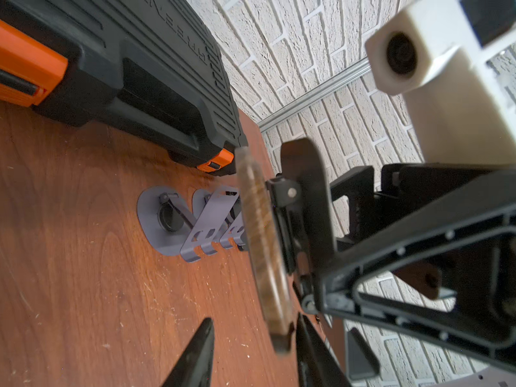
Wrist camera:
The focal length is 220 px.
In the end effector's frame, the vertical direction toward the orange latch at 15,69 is up.
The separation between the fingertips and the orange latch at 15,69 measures 20 cm.
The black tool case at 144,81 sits 24 cm from the gripper's fingertips.
